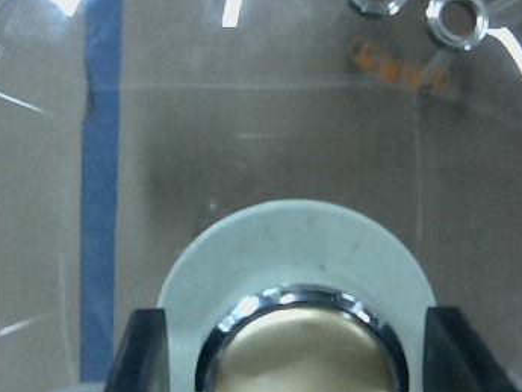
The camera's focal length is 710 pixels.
Measured at the fingertips, my distance to the lid is 3.5 inches.
